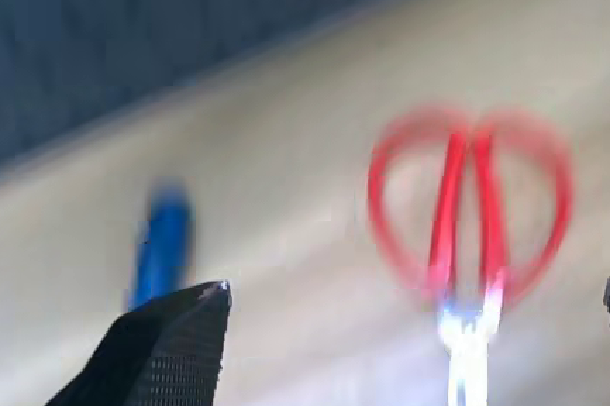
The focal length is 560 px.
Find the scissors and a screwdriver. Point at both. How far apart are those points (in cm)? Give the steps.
Scissors: at (493, 224), depth: about 24.6 cm
Screwdriver: at (162, 244), depth: about 24.7 cm
Offset across the image: about 14.7 cm
Depth offset = 24.7 - 24.6 = 0.1 cm
Straight-line distance = sqrt(offset across the image^2 + depth offset^2) = sqrt(14.7^2 + 0.1^2) = 14.7 cm
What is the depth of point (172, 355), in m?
0.076
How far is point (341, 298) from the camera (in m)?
0.236
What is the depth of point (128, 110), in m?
0.274
